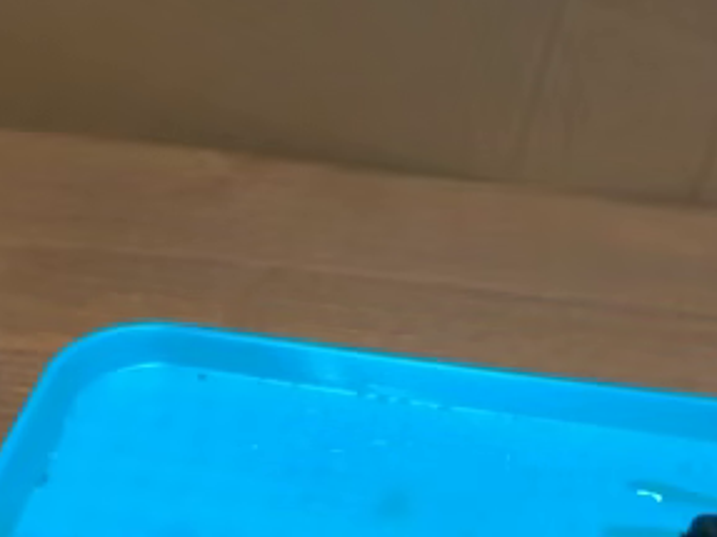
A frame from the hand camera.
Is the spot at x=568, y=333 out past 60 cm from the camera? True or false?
False.

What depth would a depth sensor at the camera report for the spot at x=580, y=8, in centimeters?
56.4 cm.

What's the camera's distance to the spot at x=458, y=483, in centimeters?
34.1 cm.

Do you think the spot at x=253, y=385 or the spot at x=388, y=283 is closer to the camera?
The spot at x=253, y=385.

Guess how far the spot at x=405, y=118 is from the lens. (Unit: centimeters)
60.5 cm.

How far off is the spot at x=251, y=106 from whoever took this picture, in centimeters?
60.1 cm.

